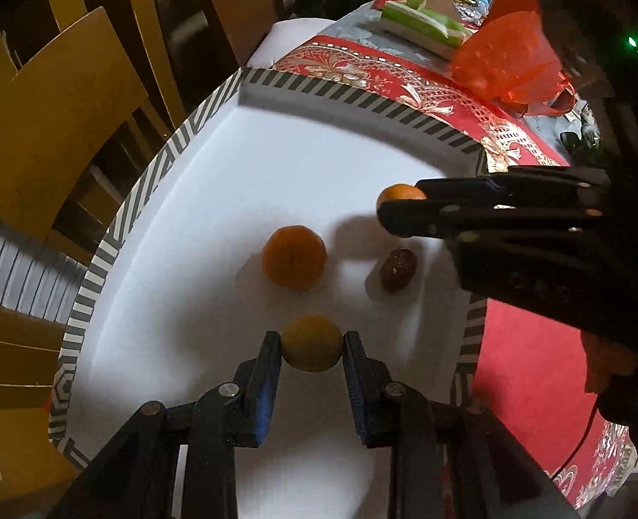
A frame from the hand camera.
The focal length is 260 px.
Okay, point x=320, y=427 versus point x=260, y=215: which one's closer to the camera?

point x=320, y=427

Quick one: depth of point x=263, y=262 in cm? Round it.

about 13 centimetres

Is point x=427, y=258 less than 32 centimetres from the camera?

yes

Point x=187, y=408 vs point x=444, y=270: is the first one nearer the camera?

yes

